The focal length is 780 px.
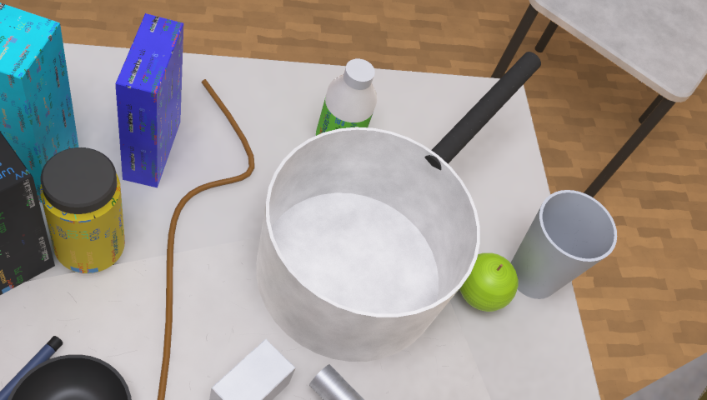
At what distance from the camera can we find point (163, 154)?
80.1 centimetres

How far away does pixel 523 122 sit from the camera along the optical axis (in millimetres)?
968

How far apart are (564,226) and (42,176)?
20.14 inches

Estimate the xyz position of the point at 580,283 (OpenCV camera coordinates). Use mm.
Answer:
(577, 213, 1981)

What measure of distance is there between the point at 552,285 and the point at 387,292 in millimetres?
169

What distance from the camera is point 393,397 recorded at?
29.25 inches

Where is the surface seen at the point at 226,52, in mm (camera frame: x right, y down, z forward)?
(-350, -407, 2145)

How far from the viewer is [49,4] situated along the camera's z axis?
2.106 m

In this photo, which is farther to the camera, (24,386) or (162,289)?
(162,289)

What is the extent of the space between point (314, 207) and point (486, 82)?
30.8 cm

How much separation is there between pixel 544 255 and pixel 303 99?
0.338 m

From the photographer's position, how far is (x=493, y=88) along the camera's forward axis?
0.802 meters

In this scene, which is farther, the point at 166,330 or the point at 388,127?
the point at 388,127

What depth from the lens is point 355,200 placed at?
848 millimetres

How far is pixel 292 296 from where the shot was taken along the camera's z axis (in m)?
0.688

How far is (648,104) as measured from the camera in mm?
2380

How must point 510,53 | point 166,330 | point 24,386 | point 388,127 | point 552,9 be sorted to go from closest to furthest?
point 24,386
point 166,330
point 388,127
point 552,9
point 510,53

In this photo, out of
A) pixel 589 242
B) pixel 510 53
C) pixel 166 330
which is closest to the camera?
pixel 166 330

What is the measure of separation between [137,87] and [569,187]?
1658mm

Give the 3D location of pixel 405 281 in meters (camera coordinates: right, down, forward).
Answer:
(0.054, 0.084, 0.808)

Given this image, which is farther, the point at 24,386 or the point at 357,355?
the point at 357,355

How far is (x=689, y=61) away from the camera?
181.5 centimetres

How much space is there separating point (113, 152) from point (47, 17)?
144.7 centimetres
